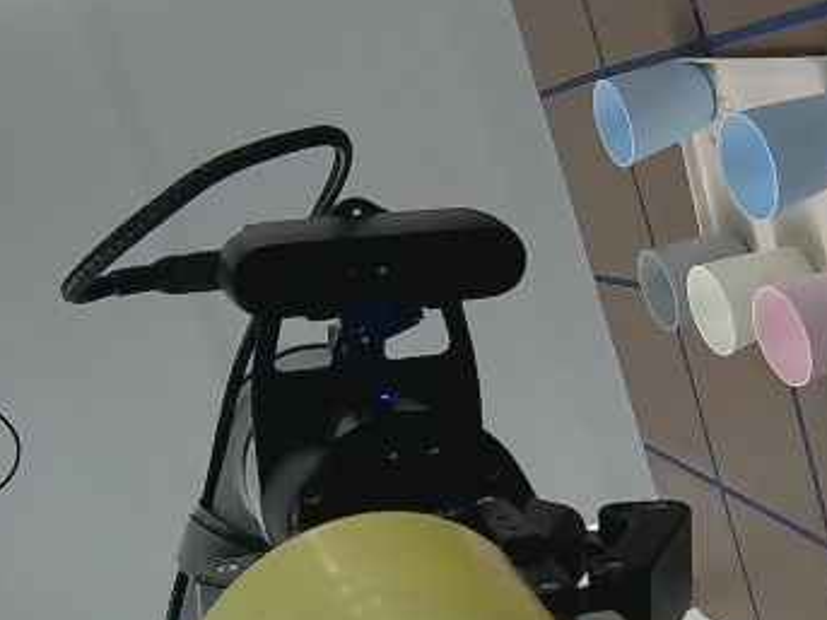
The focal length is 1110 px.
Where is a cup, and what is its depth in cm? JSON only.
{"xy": [789, 150], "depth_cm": 72.8}
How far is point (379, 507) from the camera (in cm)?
30.3
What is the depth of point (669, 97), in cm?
93.8
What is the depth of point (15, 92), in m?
1.76
